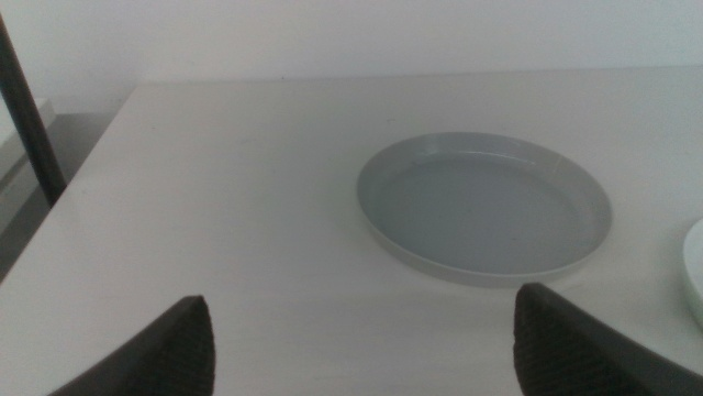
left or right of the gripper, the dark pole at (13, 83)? left
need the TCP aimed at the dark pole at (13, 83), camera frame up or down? up
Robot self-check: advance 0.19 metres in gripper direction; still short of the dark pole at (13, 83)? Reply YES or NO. YES
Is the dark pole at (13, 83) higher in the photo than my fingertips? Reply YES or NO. YES
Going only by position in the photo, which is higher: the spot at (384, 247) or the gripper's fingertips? the spot at (384, 247)
